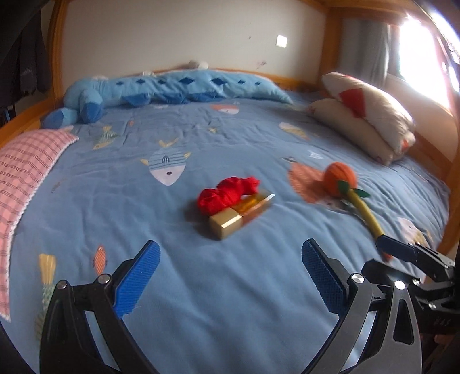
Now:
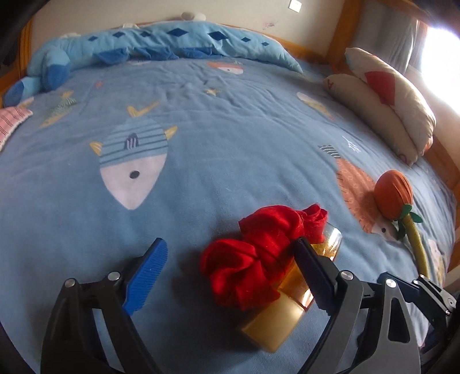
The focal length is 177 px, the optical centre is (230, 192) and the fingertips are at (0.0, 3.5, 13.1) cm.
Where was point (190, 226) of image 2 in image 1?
[195, 191]
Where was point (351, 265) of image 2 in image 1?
[286, 214]
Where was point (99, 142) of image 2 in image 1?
[146, 159]
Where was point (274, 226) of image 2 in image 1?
[228, 185]
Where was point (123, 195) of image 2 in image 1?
[164, 180]
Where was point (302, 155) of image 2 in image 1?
[263, 162]
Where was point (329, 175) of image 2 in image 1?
[281, 172]
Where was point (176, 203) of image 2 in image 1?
[190, 183]
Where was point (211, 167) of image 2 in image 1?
[208, 170]
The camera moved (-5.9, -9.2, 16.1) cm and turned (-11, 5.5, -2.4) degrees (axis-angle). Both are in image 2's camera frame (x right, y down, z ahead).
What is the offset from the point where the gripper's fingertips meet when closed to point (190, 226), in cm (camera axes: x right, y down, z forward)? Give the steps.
Same point in image 1: (195, 191)
Lens distortion: small
Corrected for the turn = (195, 191) rotated by (11, -5.5, 2.4) degrees = (177, 154)
Parallax in y = 154 - 226 = -72 px
Pixels from centre = 154 - 192 = -38 px
Depth = (focal length × move down - pixels from centre × move ahead) / parallax = (177 × (-9.2) - (-38) × 16.1) / (-72) = (-1628.4 - (-611.8)) / (-72) = -1016.6 / (-72) = 14.1 cm
Right of the camera ≈ -3.4 cm
Down from the camera ≈ 2.8 cm
Offset = (right, down, depth) - fingertips = (-3.4, 2.8, 14.1) - (0.0, 3.5, 13.1) = (-3.4, -0.7, 1.0) cm
Between the fingers? maybe
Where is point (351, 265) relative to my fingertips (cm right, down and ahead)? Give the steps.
Same point in image 1: (286, 214)
Lens distortion: too large to triangulate
Depth ≈ 14.0 cm
Right of the camera ≈ 12.4 cm
Down from the camera ≈ 7.6 cm
Offset = (right, down, depth) - fingertips = (12.4, 7.6, 14.0) - (0.0, 3.5, 13.1) = (12.4, 4.1, 0.9) cm
Between the fingers? no
